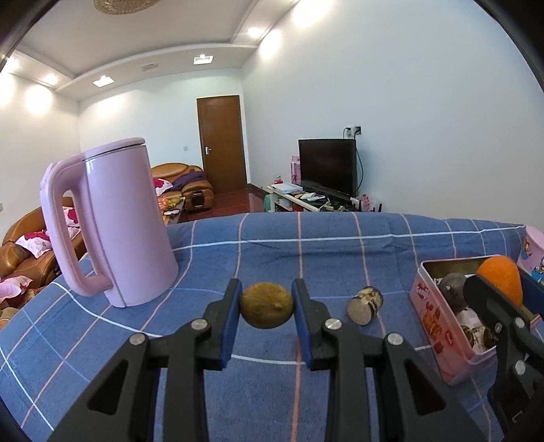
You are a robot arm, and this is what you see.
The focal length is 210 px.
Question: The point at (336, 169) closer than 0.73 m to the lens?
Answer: No

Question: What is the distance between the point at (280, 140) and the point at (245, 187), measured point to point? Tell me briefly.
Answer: It comes to 1.83 m.

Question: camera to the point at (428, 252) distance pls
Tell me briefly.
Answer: 0.25 m from the camera.

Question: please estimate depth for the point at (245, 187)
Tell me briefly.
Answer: 4.36 m or so.

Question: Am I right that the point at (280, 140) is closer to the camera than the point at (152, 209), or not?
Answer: No

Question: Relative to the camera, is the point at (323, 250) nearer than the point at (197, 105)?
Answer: Yes

